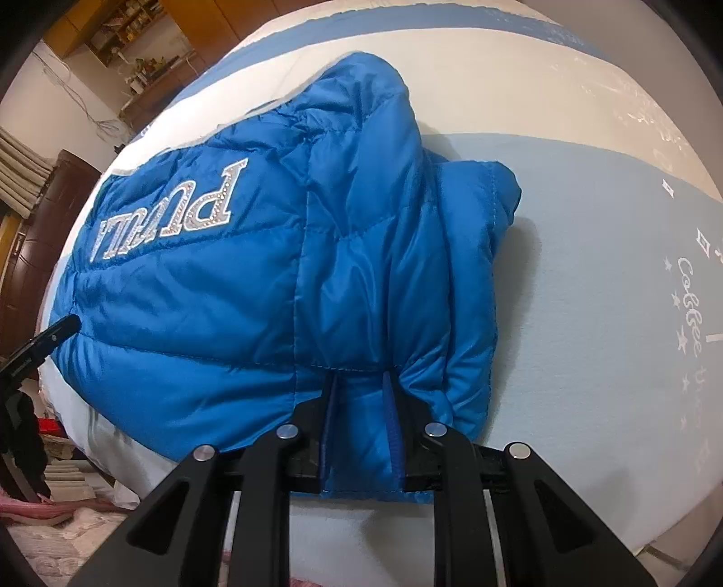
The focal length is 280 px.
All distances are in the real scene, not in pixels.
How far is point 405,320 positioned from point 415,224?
39mm

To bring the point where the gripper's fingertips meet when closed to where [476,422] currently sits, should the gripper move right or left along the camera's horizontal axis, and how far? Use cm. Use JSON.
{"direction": "right", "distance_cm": 4.8}

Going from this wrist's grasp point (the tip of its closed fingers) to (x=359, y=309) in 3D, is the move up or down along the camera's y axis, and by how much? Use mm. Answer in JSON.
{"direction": "up", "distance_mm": 35}

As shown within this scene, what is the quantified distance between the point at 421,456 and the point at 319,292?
0.240 feet

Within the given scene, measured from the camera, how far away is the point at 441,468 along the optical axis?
0.210 feet

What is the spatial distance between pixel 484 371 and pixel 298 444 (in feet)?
0.255

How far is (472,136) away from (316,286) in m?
0.165

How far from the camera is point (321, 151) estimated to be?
0.130 m

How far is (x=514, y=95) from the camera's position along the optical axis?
0.174 m

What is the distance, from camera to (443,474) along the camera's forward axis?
0.060m

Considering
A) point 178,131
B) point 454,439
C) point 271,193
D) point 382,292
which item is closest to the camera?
point 454,439

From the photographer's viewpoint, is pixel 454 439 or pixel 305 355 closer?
pixel 454 439

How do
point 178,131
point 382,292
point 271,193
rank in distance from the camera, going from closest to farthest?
point 382,292, point 271,193, point 178,131

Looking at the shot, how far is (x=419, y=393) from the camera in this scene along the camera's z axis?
0.346 feet

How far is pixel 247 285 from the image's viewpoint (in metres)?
0.112

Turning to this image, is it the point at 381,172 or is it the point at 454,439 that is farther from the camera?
the point at 381,172

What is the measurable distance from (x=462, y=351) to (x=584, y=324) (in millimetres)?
80

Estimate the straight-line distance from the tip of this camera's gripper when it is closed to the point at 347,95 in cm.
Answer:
17.2

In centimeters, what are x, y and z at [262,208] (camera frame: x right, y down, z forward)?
(-4.9, -4.8, 12.4)

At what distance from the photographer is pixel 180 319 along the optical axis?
118mm

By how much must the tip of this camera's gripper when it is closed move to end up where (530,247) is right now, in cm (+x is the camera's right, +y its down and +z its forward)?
(9.4, -7.0, 0.4)

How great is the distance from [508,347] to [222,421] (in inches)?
5.60

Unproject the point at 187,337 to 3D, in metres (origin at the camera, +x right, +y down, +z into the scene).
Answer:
(-0.086, 0.015, 0.115)

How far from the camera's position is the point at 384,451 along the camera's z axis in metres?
0.105

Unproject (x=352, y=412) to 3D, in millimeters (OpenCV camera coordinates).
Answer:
(-4, 46, 112)

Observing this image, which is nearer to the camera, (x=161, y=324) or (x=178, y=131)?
(x=161, y=324)

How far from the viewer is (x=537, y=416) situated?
0.107 m
